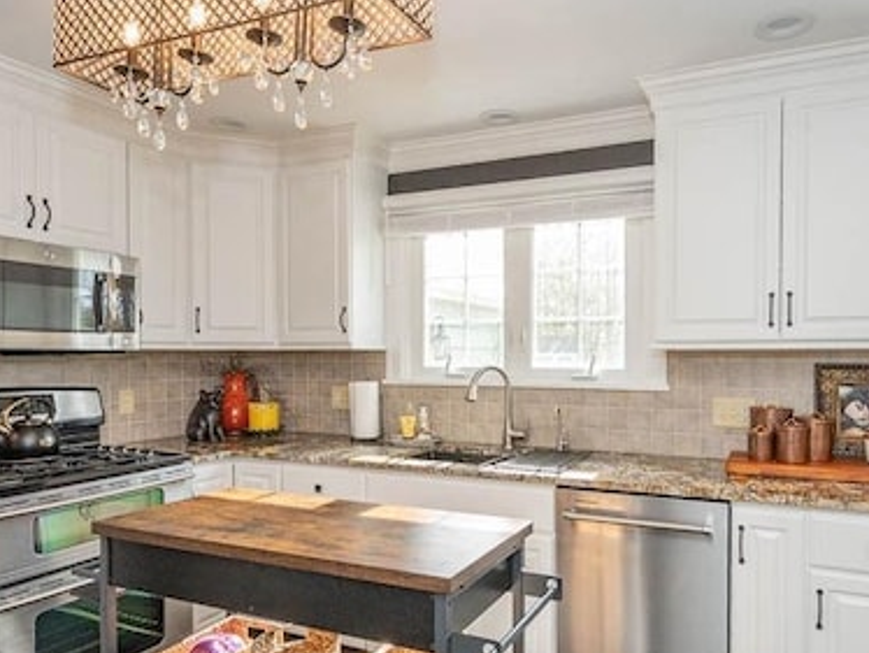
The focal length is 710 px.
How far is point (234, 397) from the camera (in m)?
3.811
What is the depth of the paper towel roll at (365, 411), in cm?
364.6
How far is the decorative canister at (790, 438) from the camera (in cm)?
269.9
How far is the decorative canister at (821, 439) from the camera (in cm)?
272.8
